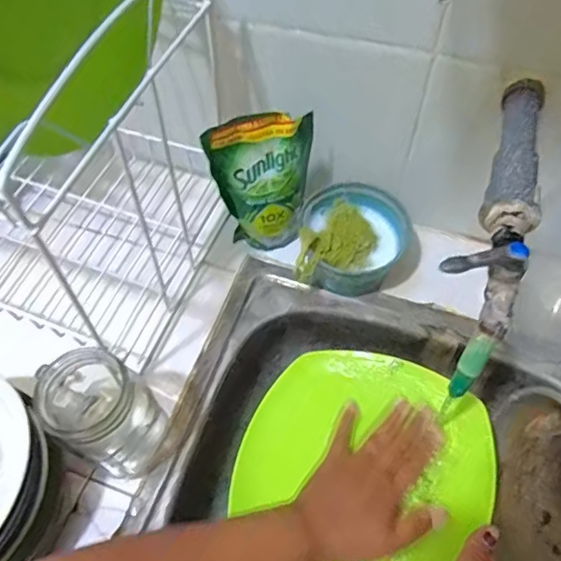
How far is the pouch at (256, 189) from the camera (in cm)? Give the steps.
Edge pixels: (262, 112), (261, 249)
Physical size ≈ 14.0 cm
Apparent size = sqrt((262 - 261)^2 + (249 - 112)^2) = 137 px
Focal length ≈ 520 px
Depth = focal length * physical size / apparent size = 520 * 14.0 / 137 = 53.1 cm
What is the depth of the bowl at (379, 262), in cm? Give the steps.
Edge pixels: (356, 182), (356, 296)
Physical size ≈ 12.4 cm
Apparent size = 296 - 182 = 114 px
Depth = focal length * physical size / apparent size = 520 * 12.4 / 114 = 56.6 cm
